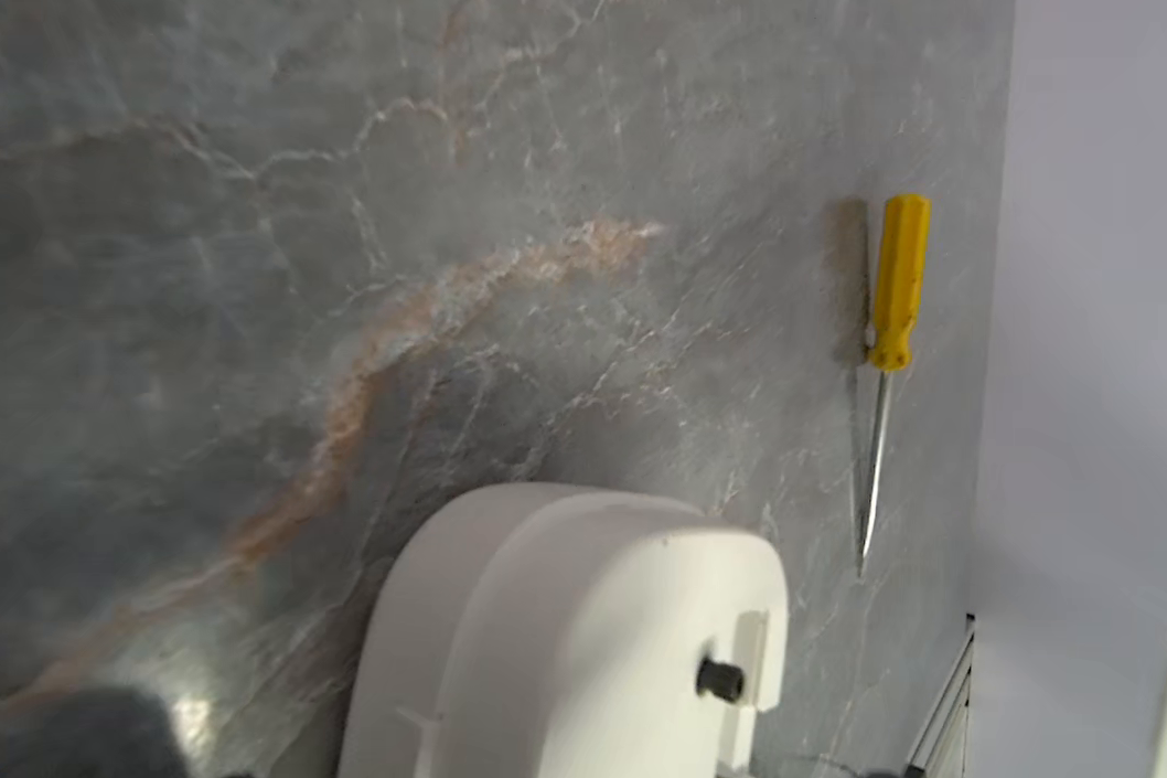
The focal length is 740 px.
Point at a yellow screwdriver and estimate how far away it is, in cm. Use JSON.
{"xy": [901, 266], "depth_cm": 30.3}
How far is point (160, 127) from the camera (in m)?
0.090
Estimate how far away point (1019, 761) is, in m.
0.660
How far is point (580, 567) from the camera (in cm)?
10.8
